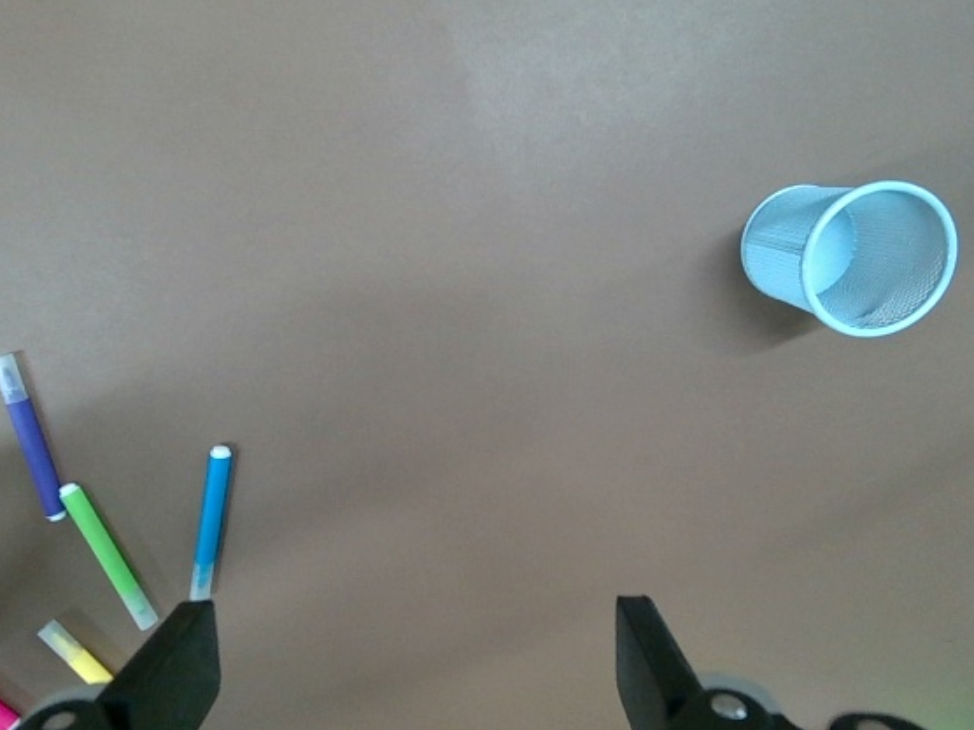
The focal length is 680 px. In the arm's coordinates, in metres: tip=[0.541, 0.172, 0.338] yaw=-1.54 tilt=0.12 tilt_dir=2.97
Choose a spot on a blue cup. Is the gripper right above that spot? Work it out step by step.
Blue cup: pixel (862, 258)
Going straight down, the gripper lands at: (454, 336)
Gap right in the image ≈ 0.285 m
Gap up in the image ≈ 0.055 m
Image right, in the arm's axes = (cos(yaw), sin(yaw)) = (cos(-1.54), sin(-1.54)) = (0.031, -1.000)
Image up, in the arm's axes = (-sin(yaw), cos(yaw)) = (1.000, 0.031)
Move = gap right * image right + gap up * image up = 0.285 * (0.031, -1.000) + 0.055 * (1.000, 0.031) = (0.064, -0.283) m
New position = tip + move = (0.541, 0.172) + (0.064, -0.283) = (0.605, -0.111) m
Length of the move = sqrt(0.064^2 + (-0.283)^2) = 0.290 m
Lined up (within 0.02 m)? 0.290 >= 0.02, so no
